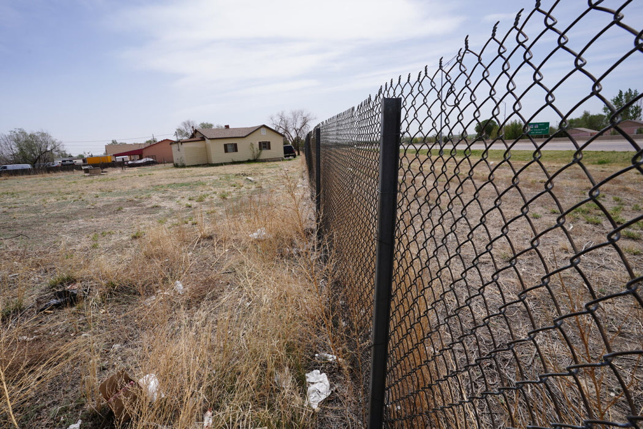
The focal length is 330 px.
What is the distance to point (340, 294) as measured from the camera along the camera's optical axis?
11.4 feet

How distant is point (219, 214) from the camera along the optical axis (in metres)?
7.98

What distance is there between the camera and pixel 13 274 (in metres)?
4.61

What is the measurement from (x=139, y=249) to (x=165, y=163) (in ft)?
163

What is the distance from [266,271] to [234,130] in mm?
36824

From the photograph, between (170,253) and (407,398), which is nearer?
(407,398)

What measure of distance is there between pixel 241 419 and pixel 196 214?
690 cm

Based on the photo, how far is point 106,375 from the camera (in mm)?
2652

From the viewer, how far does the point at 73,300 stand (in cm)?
381

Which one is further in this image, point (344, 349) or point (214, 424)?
point (344, 349)

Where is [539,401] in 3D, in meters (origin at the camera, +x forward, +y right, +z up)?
(2.10, 1.40, -1.20)

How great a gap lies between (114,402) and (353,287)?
1.97 m

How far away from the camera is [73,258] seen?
4605 mm

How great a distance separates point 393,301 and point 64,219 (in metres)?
10.2

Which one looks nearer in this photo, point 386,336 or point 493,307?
point 386,336

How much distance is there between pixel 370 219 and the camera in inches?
86.5

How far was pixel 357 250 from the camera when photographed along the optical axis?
289 centimetres

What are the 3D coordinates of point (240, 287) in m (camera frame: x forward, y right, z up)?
(3.90, -0.96, -0.87)

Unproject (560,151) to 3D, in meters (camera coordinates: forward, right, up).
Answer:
(20.27, 14.81, 3.93)

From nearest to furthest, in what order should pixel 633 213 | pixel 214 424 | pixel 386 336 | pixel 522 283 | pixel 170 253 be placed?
pixel 522 283 < pixel 386 336 < pixel 214 424 < pixel 170 253 < pixel 633 213

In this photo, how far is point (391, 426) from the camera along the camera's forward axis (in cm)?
206

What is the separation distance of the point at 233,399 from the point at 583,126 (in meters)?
4.69

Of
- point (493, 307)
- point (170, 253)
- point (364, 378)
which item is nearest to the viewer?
point (364, 378)
